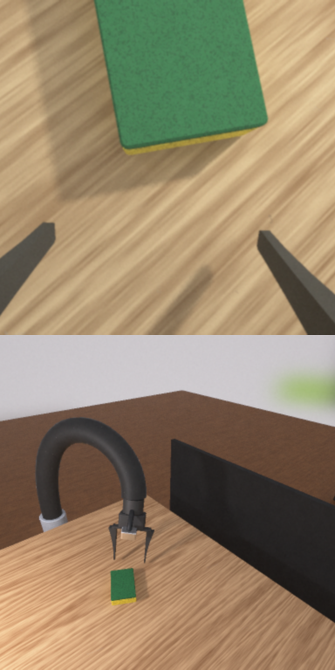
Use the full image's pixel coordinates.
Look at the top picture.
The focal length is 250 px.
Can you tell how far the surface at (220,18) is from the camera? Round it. 11 centimetres.
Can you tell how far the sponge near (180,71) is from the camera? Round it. 10 centimetres.
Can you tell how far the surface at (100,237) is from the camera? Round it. 12 centimetres.
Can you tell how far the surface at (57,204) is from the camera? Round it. 12 centimetres.
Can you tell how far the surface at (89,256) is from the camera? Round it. 12 centimetres.
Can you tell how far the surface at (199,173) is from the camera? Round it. 13 centimetres.
